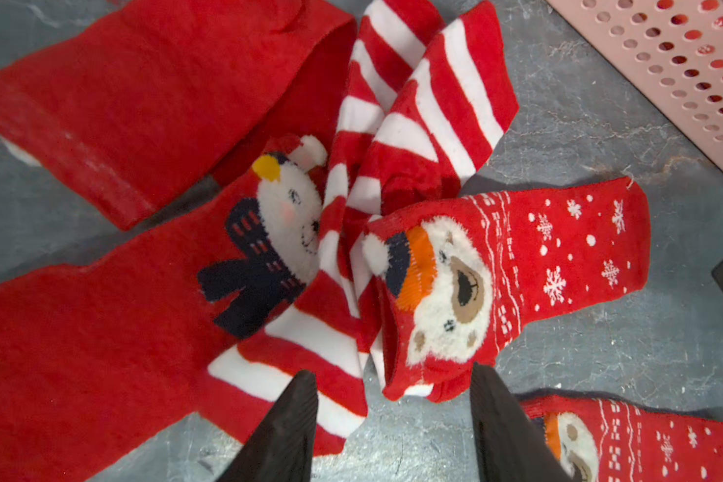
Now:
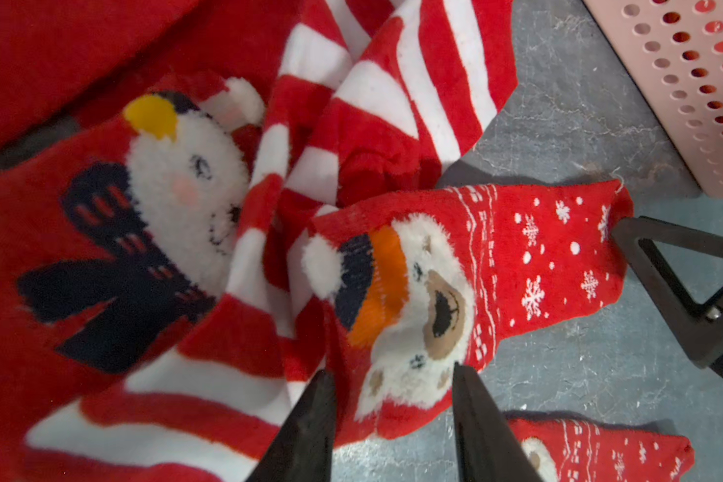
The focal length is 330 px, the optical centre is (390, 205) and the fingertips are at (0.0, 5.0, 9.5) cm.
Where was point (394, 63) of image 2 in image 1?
[414, 110]
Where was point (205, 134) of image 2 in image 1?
[295, 175]
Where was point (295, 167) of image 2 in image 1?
[351, 191]
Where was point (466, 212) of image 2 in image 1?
[480, 213]
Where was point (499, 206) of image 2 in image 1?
[512, 209]
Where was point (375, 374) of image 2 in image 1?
[418, 333]
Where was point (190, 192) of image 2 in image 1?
[290, 213]
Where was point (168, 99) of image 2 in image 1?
[274, 156]
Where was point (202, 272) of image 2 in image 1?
[298, 265]
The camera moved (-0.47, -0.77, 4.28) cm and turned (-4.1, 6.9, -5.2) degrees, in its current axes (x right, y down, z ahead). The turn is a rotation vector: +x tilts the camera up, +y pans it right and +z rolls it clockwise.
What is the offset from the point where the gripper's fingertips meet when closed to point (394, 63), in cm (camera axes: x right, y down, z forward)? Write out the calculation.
Same point in image 1: (414, 110)
Lens distortion: small
With the camera's turn undone = (414, 110) rotated by (4.1, -6.9, 5.2) degrees = (384, 85)
Shift in y = 85 - 63 = 22 px
Pixels from centre = 85 - 205 = -120 px
Depth = (focal length * move down - pixels from centre * move ahead) / shift = (330 * (-0.77) - (-120) * 4.28) / 22 = (-254.1 - (-513.6)) / 22 = 259.5 / 22 = 11.8 cm
Right of the camera ~ 0.1 cm
Down from the camera ~ -4.8 cm
Offset = (right, down, depth) - fingertips = (0.1, -4.8, 11.8) - (0.0, 5.0, 9.5) = (0.1, -9.8, 2.3) cm
Would the fingertips close on that exact spot? no
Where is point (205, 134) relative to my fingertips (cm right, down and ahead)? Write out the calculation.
Same point in image 1: (295, 175)
Lens distortion: small
With the camera's turn undone = (295, 175) rotated by (4.1, -6.9, 5.2) degrees = (253, 138)
Shift in x = 253 - 205 = 48 px
Pixels from centre = 253 - 390 = -137 px
Depth = (focal length * move right - pixels from centre * move ahead) / shift = (330 * (-0.47) - (-137) * 4.28) / 48 = (-155.1 - (-586.36)) / 48 = 431.26 / 48 = 9.0 cm
Right of the camera = (x - centre x) * depth / focal length = (205 - 390) * 9.0 / 330 = -5.0 cm
Down from the camera = (y - centre y) * depth / focal length = (134 - 205) * 9.0 / 330 = -1.9 cm
Offset = (right, down, depth) - fingertips = (-5.0, -1.9, 9.0) - (0.0, 5.0, 9.5) = (-5.0, -6.9, -0.5) cm
Would the fingertips close on that exact spot? no
